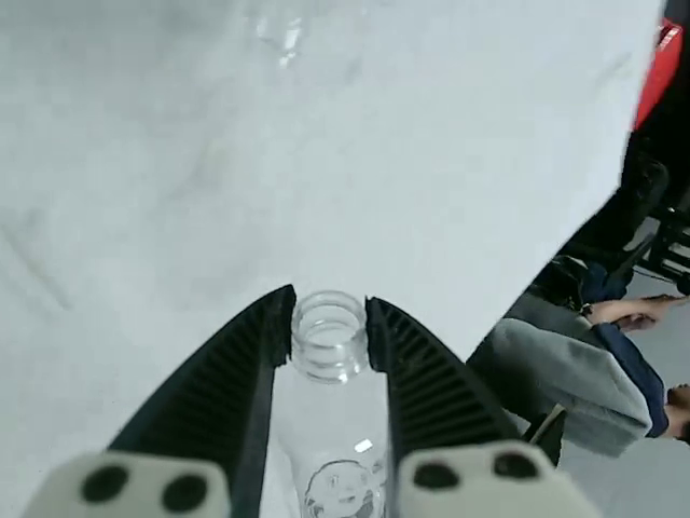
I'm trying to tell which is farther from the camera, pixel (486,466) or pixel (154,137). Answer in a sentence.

Pixel (154,137) is the farther one.

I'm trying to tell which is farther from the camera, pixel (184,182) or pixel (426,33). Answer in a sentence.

Pixel (426,33) is the farther one.

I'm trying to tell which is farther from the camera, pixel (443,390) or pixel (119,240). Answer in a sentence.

Pixel (119,240) is the farther one.

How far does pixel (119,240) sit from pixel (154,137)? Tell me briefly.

Just about 3.7 centimetres.

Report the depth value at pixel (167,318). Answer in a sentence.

I'd estimate 19.8 centimetres.

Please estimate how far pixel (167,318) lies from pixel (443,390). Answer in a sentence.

I get 13.5 centimetres.

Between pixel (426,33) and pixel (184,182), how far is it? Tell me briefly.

approx 13.7 centimetres

